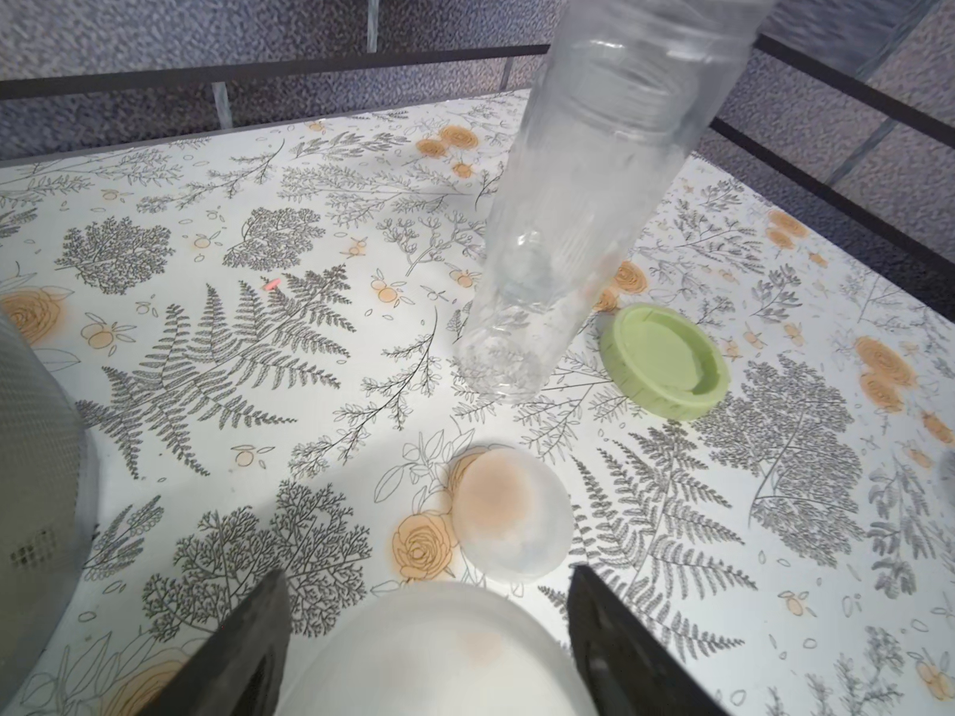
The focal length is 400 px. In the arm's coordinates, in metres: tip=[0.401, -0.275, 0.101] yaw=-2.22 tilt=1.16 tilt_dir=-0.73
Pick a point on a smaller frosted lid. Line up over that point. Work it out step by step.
Smaller frosted lid: at (511, 514)
Where the gripper would land: (388, 633)
Gap right in the picture: about 0.055 m
Gap up in the picture: about 0.043 m
Picture right, in the arm's axes = (cos(yaw), sin(yaw)) = (cos(-2.22), sin(-2.22)) = (-0.605, -0.797)
Picture up, in the arm's axes = (-sin(yaw), cos(yaw)) = (0.797, -0.605)
Move = gap right * picture right + gap up * picture up = 0.055 * (-0.605, -0.797) + 0.043 * (0.797, -0.605) = (0.001, -0.070) m
New position = tip + move = (0.401, -0.275) + (0.001, -0.070) = (0.402, -0.345) m
Distance to move = sqrt(0.001^2 + (-0.070)^2) = 0.070 m
Already lined up (within 0.02 m)? 0.070 >= 0.02, so no
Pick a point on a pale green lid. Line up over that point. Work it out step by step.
Pale green lid: at (664, 359)
Where the gripper would land: (388, 633)
Gap right in the picture: about 0.175 m
Gap up in the picture: about 0.145 m
Picture right, in the arm's axes = (cos(yaw), sin(yaw)) = (cos(-2.22), sin(-2.22)) = (-0.605, -0.797)
Picture up, in the arm's axes = (-sin(yaw), cos(yaw)) = (0.797, -0.605)
Move = gap right * picture right + gap up * picture up = 0.175 * (-0.605, -0.797) + 0.145 * (0.797, -0.605) = (0.010, -0.227) m
New position = tip + move = (0.401, -0.275) + (0.010, -0.227) = (0.411, -0.502) m
Distance to move = sqrt(0.010^2 + (-0.227)^2) = 0.227 m
Already lined up (within 0.02 m)? 0.227 >= 0.02, so no
